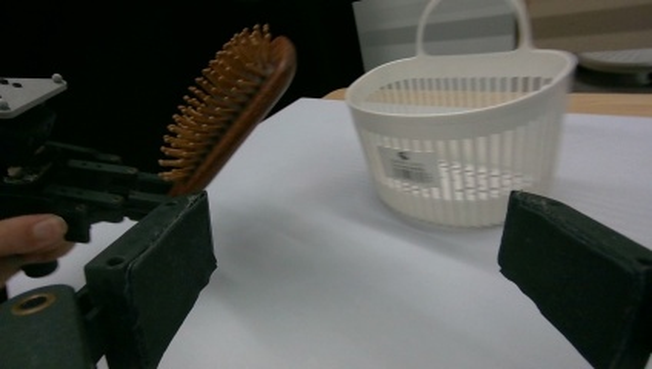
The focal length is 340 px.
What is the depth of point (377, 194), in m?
0.323
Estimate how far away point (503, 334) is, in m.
0.183
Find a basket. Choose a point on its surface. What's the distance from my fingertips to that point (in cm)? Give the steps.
Where the fingertips would meet: at (351, 204), depth ≈ 11.2 cm
Basket: at (462, 139), depth ≈ 20.6 cm
Forward = object depth − fingertip depth = 20.6 − 11.2 = 9.4 cm
Right of the fingertips ≈ 7.6 cm
Down from the fingertips ≈ -3.4 cm
Distance = √(forward² + right² + down²) = √(9.4² + 7.6² + (-3.4)²) = 12.6 cm
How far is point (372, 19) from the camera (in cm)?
156.2
